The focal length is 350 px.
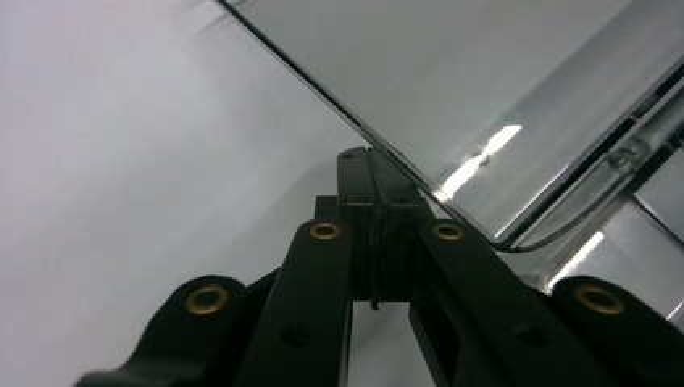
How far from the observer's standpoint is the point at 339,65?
0.411 feet

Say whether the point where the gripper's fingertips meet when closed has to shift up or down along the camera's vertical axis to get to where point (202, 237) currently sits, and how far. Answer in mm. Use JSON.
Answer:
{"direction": "down", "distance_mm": 18}

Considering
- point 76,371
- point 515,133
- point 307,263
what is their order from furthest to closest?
1. point 515,133
2. point 76,371
3. point 307,263

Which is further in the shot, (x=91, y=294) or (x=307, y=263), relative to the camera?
(x=91, y=294)

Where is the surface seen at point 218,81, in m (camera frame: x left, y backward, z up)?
(0.044, -0.123, 0.040)

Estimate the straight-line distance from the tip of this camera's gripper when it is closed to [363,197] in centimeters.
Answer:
2.2

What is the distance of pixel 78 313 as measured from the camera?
0.103 m

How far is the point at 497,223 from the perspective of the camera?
104mm

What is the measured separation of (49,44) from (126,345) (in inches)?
4.35

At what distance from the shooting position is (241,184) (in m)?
0.114

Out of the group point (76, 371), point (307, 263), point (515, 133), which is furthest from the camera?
point (515, 133)

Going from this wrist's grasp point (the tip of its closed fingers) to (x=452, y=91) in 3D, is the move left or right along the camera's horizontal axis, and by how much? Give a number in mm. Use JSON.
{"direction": "right", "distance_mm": 34}

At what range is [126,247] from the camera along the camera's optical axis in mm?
108

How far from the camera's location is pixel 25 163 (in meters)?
0.115

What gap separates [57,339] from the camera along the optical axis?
10.1cm

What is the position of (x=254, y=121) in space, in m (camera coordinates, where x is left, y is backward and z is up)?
(0.030, -0.119, 0.025)

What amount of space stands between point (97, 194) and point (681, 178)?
0.624 feet

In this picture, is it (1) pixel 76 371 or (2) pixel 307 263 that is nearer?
(2) pixel 307 263

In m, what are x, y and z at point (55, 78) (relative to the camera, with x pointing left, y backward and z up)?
(0.101, -0.123, 0.041)

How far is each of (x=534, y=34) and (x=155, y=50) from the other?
140 millimetres

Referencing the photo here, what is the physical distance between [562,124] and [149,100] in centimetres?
14.3

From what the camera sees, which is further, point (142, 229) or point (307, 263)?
point (142, 229)

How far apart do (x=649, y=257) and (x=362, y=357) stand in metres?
0.094

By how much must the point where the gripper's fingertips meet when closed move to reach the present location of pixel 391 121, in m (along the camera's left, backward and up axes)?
(-0.012, -0.012, 0.020)

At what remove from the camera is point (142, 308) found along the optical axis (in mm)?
104

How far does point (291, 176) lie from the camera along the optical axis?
11.5 centimetres

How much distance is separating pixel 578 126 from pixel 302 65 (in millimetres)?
99
